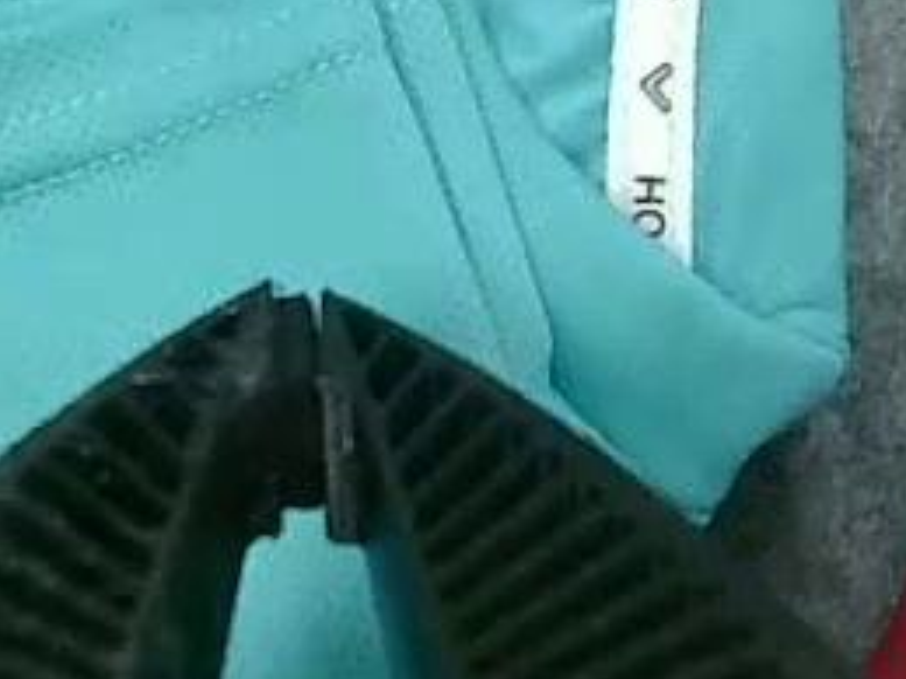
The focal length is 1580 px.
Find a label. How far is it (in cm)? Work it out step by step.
Pixel: (652, 57)
Endpoints: (612, 54), (696, 57)
Span in the image = √((696 − 612)² + (57 − 54)²) = 84 px
Actual span ≈ 1.0 cm
Distance from the camera = focal length × actual span ÷ span in the image = 1580 × 1.0 ÷ 84 = 18.8 cm
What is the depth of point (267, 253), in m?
0.164
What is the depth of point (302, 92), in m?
0.169
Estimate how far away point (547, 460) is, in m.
0.110
